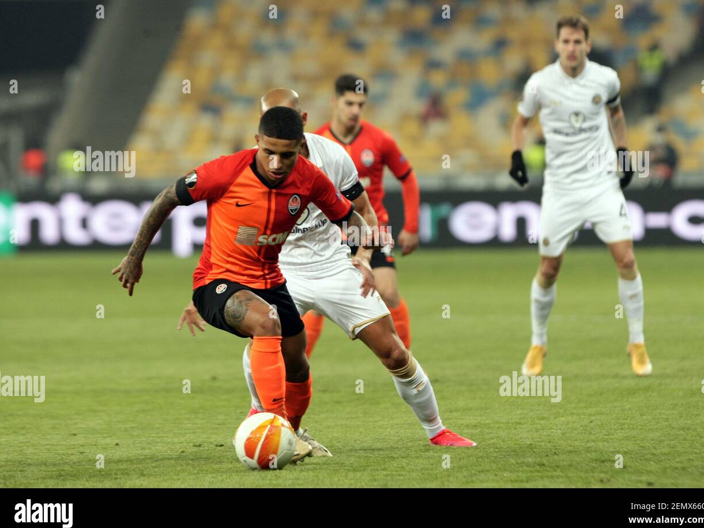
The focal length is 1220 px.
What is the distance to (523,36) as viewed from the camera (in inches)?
972

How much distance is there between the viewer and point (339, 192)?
595 cm

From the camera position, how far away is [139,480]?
5.07m

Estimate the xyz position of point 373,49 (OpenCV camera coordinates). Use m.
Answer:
(0.44, -4.41, 25.03)

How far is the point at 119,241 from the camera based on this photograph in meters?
18.4

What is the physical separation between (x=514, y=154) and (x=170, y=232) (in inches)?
423

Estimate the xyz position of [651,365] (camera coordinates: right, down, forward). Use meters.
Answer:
(2.10, 0.71, 8.52)

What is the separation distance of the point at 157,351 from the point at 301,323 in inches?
175

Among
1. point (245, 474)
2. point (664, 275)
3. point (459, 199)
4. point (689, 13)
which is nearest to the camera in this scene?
point (245, 474)

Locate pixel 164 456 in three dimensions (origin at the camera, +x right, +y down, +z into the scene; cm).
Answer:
(-87, 89, 566)

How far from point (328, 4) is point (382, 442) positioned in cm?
2068

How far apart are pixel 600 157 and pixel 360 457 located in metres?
3.62

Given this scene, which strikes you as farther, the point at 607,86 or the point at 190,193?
the point at 607,86

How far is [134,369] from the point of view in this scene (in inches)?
351

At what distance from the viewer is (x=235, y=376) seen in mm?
8576

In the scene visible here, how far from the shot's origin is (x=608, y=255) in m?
18.0

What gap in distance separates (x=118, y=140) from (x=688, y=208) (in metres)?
13.1

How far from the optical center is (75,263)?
726 inches

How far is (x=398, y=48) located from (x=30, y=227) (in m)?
9.28

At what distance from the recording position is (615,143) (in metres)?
8.41

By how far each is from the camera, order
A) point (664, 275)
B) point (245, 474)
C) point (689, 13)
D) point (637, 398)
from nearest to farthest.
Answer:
1. point (245, 474)
2. point (637, 398)
3. point (664, 275)
4. point (689, 13)

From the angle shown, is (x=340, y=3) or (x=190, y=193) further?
(x=340, y=3)

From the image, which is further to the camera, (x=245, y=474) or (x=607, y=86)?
(x=607, y=86)
